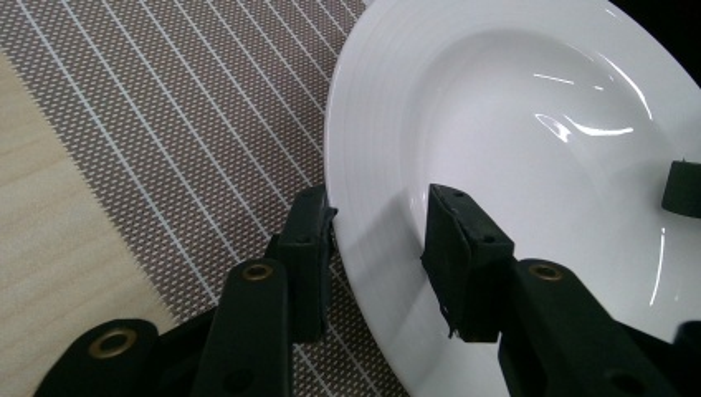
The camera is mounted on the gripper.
In the real scene, the spot at column 415, row 220 and the spot at column 159, row 308 are separated by three inches, point to point.
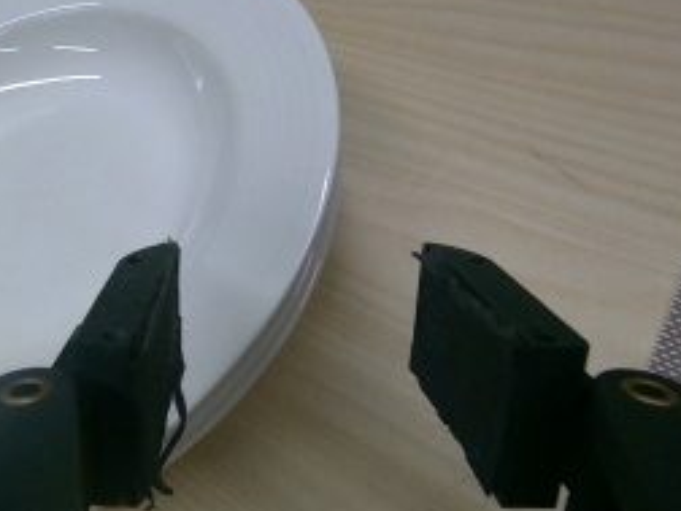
In the real scene, the spot at column 398, row 312 and the spot at column 612, row 101 are separated by four inches, point to point.
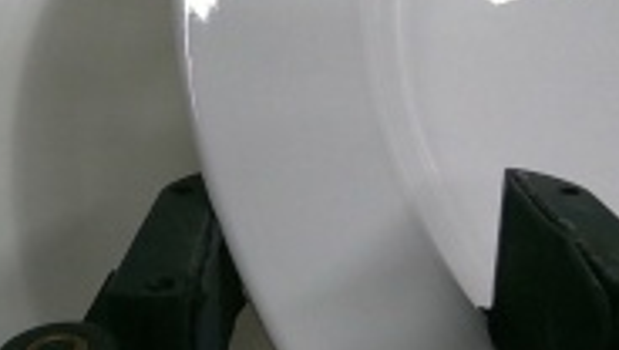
In the real scene, the spot at column 546, row 311 and the spot at column 203, row 65 are separated by two inches, point to point.
